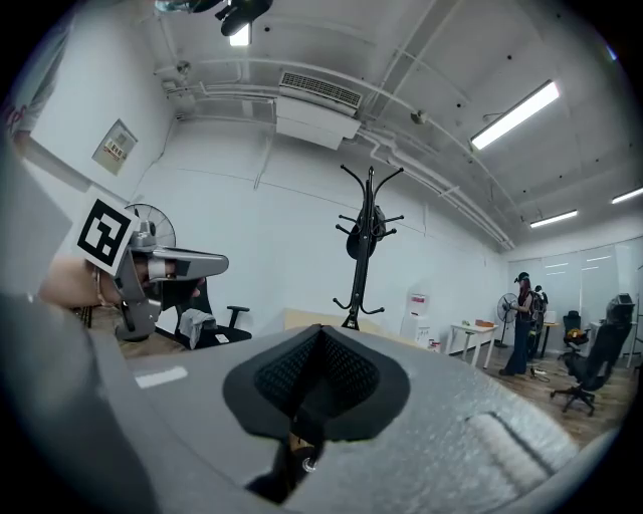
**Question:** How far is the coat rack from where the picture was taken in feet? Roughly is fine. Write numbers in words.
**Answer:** Two feet

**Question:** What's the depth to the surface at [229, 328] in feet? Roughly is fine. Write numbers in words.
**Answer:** Four feet

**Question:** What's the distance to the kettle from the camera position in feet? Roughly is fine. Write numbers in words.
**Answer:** No kettle visible

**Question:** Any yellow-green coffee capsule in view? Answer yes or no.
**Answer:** No

